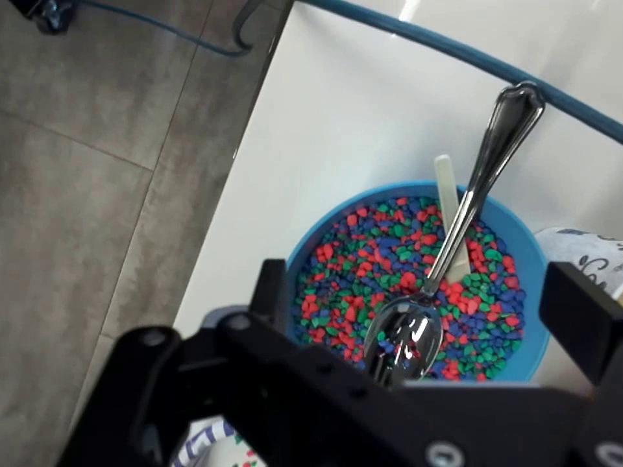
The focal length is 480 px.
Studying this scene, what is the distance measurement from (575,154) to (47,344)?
1.31 metres

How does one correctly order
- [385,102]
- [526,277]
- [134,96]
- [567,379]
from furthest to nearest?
[134,96]
[567,379]
[385,102]
[526,277]

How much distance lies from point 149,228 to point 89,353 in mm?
379

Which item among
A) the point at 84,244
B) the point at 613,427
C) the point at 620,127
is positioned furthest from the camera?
the point at 84,244

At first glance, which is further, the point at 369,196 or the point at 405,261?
the point at 405,261

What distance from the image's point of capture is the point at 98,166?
1147mm

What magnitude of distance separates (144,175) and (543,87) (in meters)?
1.05

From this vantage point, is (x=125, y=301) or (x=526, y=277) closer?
(x=526, y=277)

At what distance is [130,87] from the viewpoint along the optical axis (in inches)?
43.59

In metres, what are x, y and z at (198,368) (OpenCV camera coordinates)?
(-0.026, 0.031, 0.111)

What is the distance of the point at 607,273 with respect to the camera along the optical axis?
0.25 metres

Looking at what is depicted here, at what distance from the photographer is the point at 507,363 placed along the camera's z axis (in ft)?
1.03

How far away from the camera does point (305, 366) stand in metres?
0.09

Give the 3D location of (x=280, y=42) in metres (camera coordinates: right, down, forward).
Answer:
(-0.020, -0.125, 0.311)

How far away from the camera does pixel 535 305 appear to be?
0.30 metres

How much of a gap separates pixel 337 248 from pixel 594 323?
18.9cm

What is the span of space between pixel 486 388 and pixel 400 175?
25.2cm

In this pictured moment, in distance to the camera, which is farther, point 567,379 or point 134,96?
point 134,96

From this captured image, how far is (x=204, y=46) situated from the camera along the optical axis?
1.09 metres

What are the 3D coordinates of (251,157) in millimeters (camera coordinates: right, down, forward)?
(-41, -52, 328)

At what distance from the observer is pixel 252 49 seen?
109.8 centimetres

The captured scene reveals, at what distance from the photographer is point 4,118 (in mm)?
1113

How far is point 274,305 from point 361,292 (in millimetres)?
205
